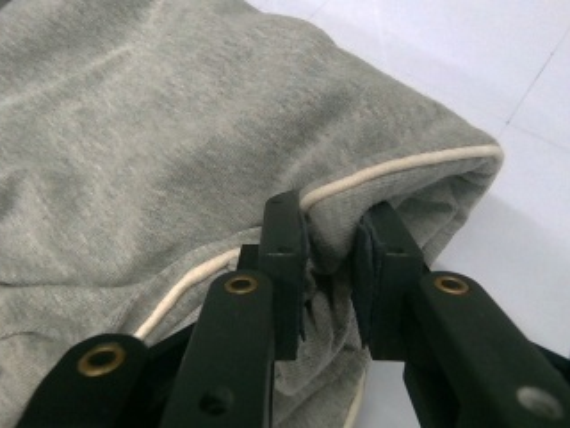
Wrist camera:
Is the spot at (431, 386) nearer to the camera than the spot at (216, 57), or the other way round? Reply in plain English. Comparing the spot at (216, 57) and the spot at (431, 386), the smaller distance from the camera belongs to the spot at (431, 386).
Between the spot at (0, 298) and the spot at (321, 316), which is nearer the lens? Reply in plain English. Between the spot at (0, 298) and the spot at (321, 316), the nearer to the camera turns out to be the spot at (321, 316).
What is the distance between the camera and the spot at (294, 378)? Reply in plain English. The depth of the spot at (294, 378) is 9.9 cm.
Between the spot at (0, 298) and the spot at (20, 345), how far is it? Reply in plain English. The spot at (20, 345) and the spot at (0, 298) are 1.8 cm apart.
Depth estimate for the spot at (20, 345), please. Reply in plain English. The spot at (20, 345) appears at a camera distance of 12.0 cm.
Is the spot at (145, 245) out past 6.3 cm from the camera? Yes
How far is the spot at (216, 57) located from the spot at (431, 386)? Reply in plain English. The distance of the spot at (216, 57) from the spot at (431, 386) is about 13.1 cm.
